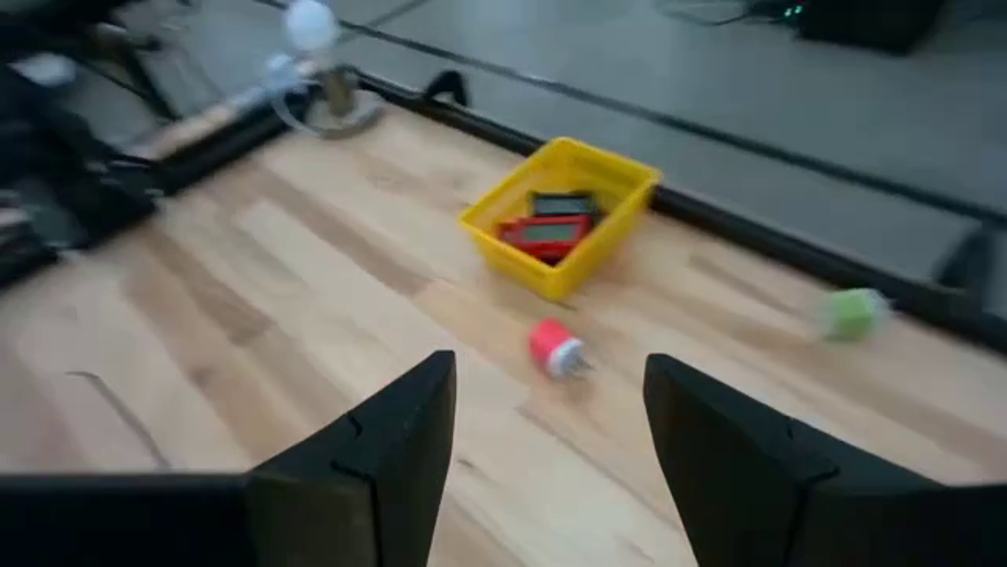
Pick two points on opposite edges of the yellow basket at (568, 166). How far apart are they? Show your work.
True span ≈ 12.2 cm
Edge pixels: (523, 163), (608, 254)
Span in the image = √((608 - 523)² + (254 - 163)²) = 125 px
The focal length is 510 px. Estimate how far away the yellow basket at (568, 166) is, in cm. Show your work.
Distance from the camera = focal length × true span / span in the image = 510 × 12.2 / 125 = 49.8 cm
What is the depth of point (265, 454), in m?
0.383
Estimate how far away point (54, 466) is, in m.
0.394
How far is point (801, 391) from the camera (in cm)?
37.5
